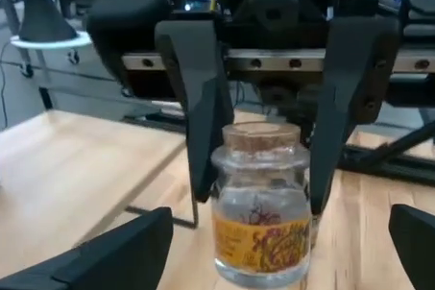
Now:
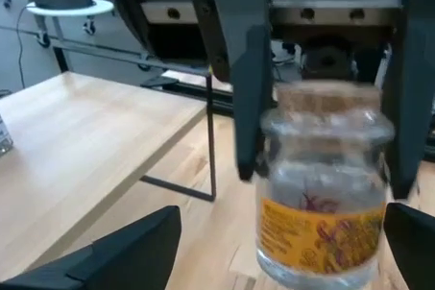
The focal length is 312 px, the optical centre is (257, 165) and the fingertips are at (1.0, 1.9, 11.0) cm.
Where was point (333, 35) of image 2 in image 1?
[281, 77]
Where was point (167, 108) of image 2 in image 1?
[148, 142]
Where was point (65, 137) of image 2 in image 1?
[50, 175]
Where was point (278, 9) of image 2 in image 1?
[233, 59]
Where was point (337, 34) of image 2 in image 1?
[284, 76]
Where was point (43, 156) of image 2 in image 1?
[29, 193]
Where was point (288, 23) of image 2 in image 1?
[242, 69]
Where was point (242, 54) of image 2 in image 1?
[198, 101]
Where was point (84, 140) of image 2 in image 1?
[70, 176]
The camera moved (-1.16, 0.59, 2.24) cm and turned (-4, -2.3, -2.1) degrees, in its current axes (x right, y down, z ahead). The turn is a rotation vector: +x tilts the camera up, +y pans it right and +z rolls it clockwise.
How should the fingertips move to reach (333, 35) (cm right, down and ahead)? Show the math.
Match in image 1: (281, 77)
Lens distortion: small
Corrected for the turn = (281, 77) rotated by (4, 2.3, 2.1) degrees = (298, 54)
Parallax in x = 298 - 333 = -35 px
Pixels from centre = 298 - 257 = 41 px
Depth = (focal length * move right - pixels from centre * move ahead) / parallax = (312 * (-1.16) - 41 * 2.24) / (-35) = (-361.92 - 91.84) / (-35) = -453.76 / (-35) = 13.0 cm
Right of the camera = (x - centre x) * depth / focal length = (333 - 257) * 13.0 / 312 = 3.2 cm
Down from the camera = (y - centre y) * depth / focal length = (35 - 165) * 13.0 / 312 = -5.4 cm
From the fingertips = (right, down, depth) - fingertips = (3.2, -5.4, 13.0) - (1.0, 1.9, 11.0) = (2.2, -7.3, 2.0) cm
Is that point where the fingertips would close? no
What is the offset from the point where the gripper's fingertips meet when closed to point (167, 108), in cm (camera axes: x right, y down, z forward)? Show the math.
Match in image 1: (148, 142)
Lens distortion: small, but the shift is too small to rely on once the turn is undone
Estimated depth ≈ 32.3 cm
Right of the camera = (x - centre x) * depth / focal length = (167 - 257) * 32.3 / 312 = -9.3 cm
Down from the camera = (y - centre y) * depth / focal length = (108 - 165) * 32.3 / 312 = -5.9 cm
From the fingertips = (right, down, depth) - fingertips = (-9.3, -5.9, 32.3) - (1.0, 1.9, 11.0) = (-10.3, -7.8, 21.3) cm
Is that point where the fingertips would close? no
